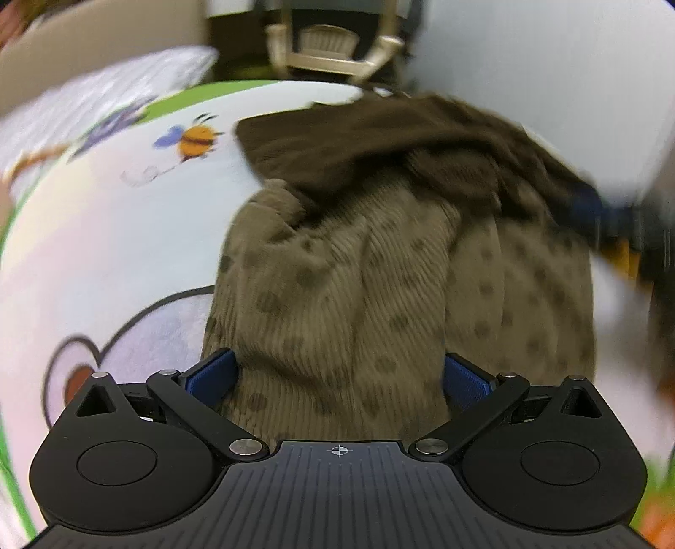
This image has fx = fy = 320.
Next: pixel (252, 49) or pixel (171, 296), which is closer to the camera?
Pixel (171, 296)
Next: pixel (79, 260) or pixel (192, 92), which is closer to the camera?
Pixel (79, 260)
Next: pixel (428, 66) or pixel (312, 189), which is closer to the camera?
Pixel (312, 189)
What is the depth value of pixel (423, 444)?
0.06 metres
Pixel (312, 189) to pixel (252, 49), how far?
1.34 metres
